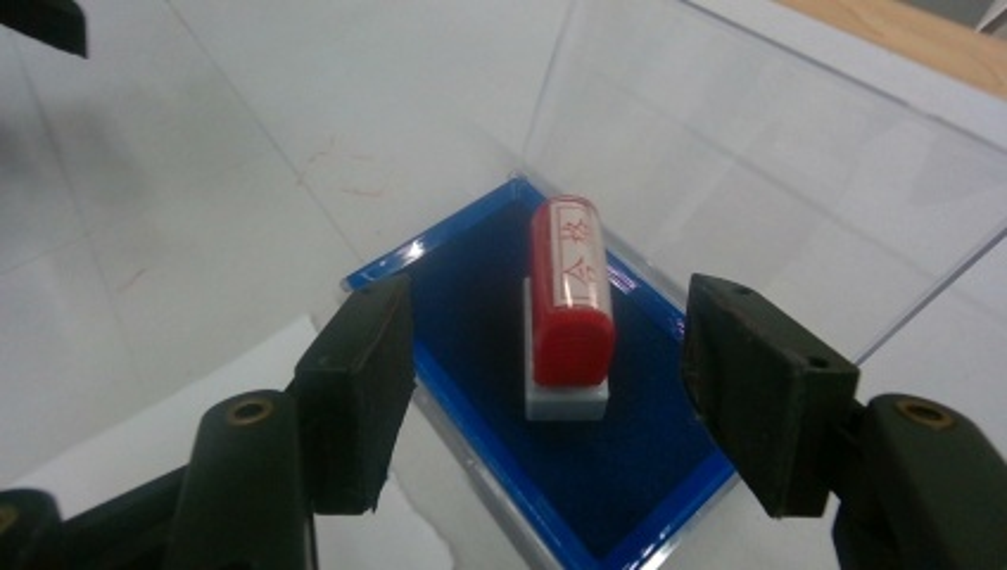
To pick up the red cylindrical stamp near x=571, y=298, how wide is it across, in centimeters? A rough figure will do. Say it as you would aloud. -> Two centimetres
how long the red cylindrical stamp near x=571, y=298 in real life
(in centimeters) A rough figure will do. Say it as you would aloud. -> Five centimetres
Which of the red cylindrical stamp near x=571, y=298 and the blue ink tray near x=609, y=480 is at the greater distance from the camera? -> The blue ink tray
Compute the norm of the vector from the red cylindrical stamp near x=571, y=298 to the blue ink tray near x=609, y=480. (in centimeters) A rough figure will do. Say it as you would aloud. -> Six centimetres
